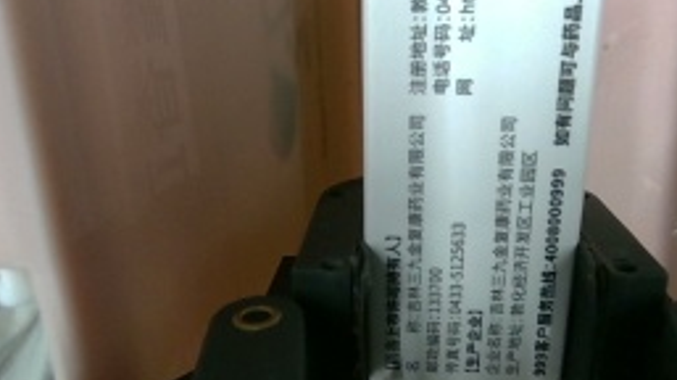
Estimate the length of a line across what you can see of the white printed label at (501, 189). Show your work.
Physical size ≈ 2.4 cm
Edges: (367, 189), (580, 189)
Size in the image = 580 - 367 = 213 px
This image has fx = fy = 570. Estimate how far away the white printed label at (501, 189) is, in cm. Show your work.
Distance = focal length * physical size / size in the image = 570 * 2.4 / 213 = 6.4 cm
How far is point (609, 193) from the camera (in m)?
0.17
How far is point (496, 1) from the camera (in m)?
0.06
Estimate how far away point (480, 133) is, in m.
0.06
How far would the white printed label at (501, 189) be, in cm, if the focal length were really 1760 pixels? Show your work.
Distance = focal length * physical size / size in the image = 1760 * 2.4 / 213 = 19.8 cm
